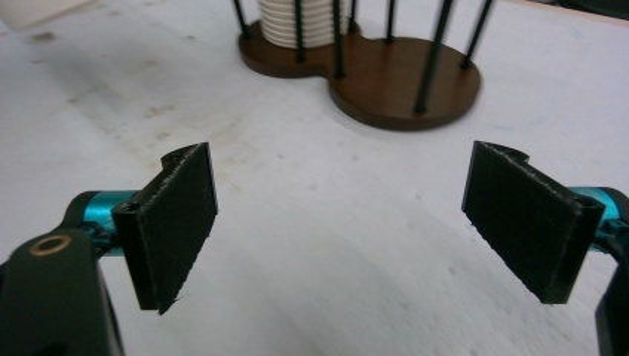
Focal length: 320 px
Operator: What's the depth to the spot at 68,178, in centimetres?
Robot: Close to 19.2 cm.
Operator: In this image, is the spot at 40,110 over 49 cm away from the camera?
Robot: No
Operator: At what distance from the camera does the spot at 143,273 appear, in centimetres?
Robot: 6.7 cm or so.
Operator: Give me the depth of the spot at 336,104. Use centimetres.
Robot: 22.5 cm or so.
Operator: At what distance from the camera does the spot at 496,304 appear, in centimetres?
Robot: I'd estimate 13.3 cm.
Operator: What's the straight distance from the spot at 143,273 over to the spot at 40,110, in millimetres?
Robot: About 253 mm.
